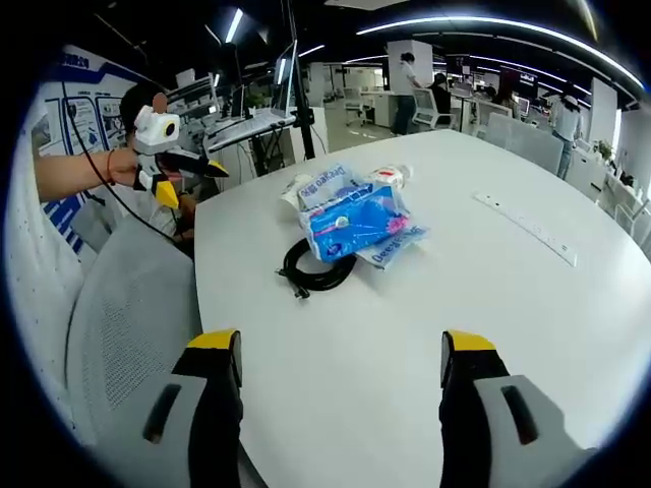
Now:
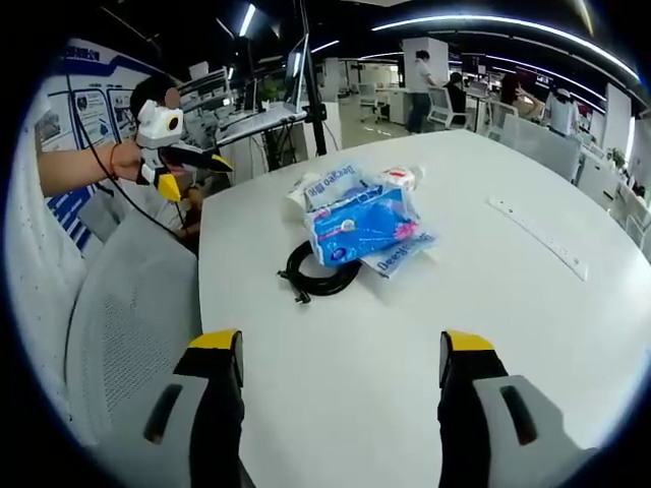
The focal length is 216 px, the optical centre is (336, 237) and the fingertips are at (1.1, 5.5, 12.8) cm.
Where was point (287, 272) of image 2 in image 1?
[284, 270]
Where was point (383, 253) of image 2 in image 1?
[377, 247]
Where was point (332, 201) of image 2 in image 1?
[324, 201]
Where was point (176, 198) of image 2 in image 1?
[173, 204]
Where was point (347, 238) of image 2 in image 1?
[342, 234]
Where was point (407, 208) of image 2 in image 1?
[398, 205]
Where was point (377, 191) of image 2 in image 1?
[368, 189]
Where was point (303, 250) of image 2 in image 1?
[299, 248]
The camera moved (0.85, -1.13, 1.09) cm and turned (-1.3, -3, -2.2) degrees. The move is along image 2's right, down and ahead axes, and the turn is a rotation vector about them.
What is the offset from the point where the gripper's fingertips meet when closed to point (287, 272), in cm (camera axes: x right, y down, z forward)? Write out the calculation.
Match in image 1: (284, 270)
Lens distortion: small
Without the rotation = (284, 270) rotated by (1.3, 3, 2.2) degrees = (295, 263)
Disparity in y = 263 - 272 = -9 px, too small to triangulate
Depth by eye ≈ 28.4 cm
Right of the camera ≈ -6.6 cm
Down from the camera ≈ 4.8 cm
From the fingertips = (right, down, depth) - fingertips = (-6.6, 4.8, 28.4) - (1.1, 5.5, 12.8) = (-7.7, -0.7, 15.6) cm
Between the fingers? no
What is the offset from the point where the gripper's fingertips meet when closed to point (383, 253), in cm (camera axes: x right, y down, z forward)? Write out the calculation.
Match in image 1: (377, 247)
Lens distortion: small
Without the rotation = (377, 247) rotated by (1.3, 3, 2.2) degrees = (388, 244)
Disparity in y = 244 - 253 = -9 px, too small to triangulate
Depth by eye ≈ 26.6 cm
Right of the camera ≈ 6.0 cm
Down from the camera ≈ 2.0 cm
From the fingertips = (right, down, depth) - fingertips = (6.0, 2.0, 26.6) - (1.1, 5.5, 12.8) = (4.9, -3.5, 13.8) cm
Between the fingers? no
